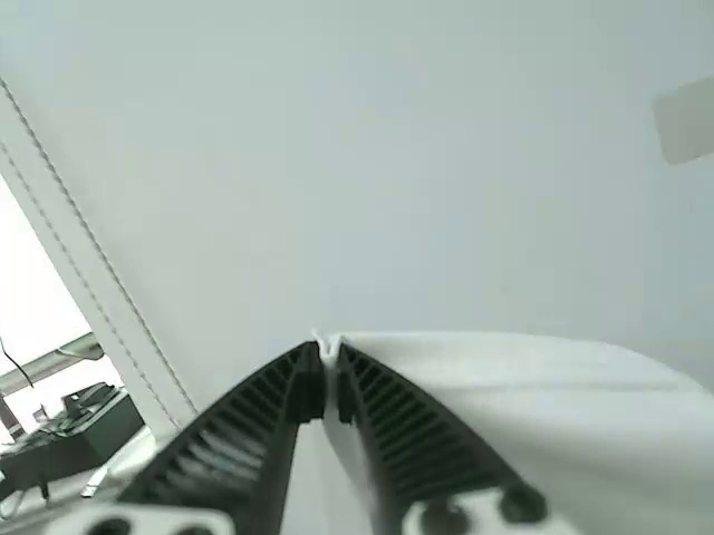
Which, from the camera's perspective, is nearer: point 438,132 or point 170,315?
point 438,132

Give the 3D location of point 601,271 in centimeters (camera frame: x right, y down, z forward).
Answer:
(22.3, 0.3, 45.7)

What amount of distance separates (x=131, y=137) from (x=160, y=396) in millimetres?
248

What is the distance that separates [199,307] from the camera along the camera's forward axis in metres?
0.479

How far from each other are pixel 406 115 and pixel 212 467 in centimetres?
39.0

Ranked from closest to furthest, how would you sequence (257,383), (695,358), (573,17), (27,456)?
(257,383)
(573,17)
(695,358)
(27,456)

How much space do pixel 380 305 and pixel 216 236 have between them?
0.534 feet

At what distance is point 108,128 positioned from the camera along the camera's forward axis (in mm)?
441

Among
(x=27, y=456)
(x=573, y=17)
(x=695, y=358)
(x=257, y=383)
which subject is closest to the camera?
(x=257, y=383)

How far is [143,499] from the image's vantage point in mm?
79

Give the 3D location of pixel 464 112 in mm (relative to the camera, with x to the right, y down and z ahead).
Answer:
(94, -134, 433)

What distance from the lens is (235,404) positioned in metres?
0.103

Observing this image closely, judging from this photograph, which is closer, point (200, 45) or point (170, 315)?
point (200, 45)

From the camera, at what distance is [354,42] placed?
0.420 meters

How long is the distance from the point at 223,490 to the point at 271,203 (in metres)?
0.379

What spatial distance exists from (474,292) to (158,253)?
0.961 ft

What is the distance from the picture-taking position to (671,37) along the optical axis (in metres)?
0.421

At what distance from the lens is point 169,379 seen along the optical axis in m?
0.500

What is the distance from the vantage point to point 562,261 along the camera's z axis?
1.495 feet

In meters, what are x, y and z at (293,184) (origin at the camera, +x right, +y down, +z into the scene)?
(-0.054, -0.074, 0.445)

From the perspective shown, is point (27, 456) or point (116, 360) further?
point (27, 456)

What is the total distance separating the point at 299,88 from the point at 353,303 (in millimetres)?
195

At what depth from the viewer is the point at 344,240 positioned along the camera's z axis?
0.452m
